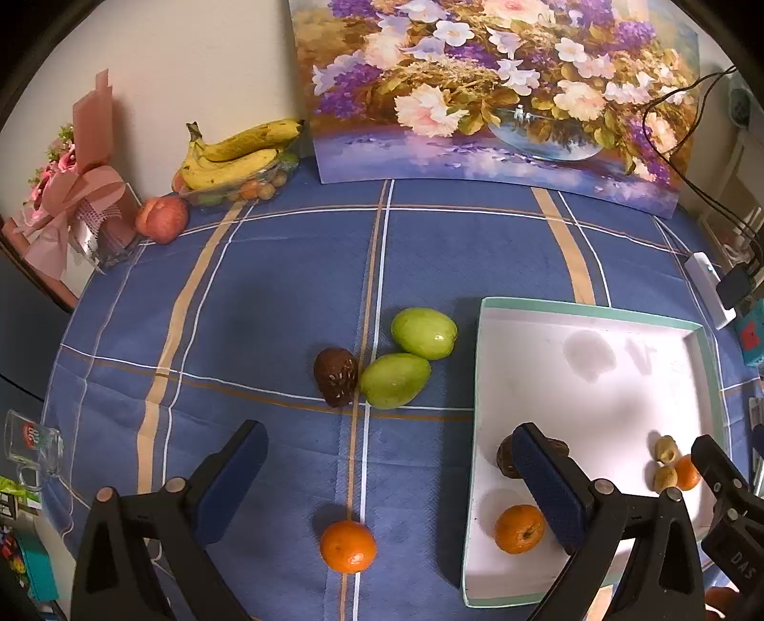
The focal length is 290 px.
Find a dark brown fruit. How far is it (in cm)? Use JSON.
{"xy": [335, 367], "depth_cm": 20.9}
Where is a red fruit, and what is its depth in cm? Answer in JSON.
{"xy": [163, 219], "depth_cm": 32.0}
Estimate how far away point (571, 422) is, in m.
0.193
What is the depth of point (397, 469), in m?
0.196
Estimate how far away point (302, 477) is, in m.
0.197
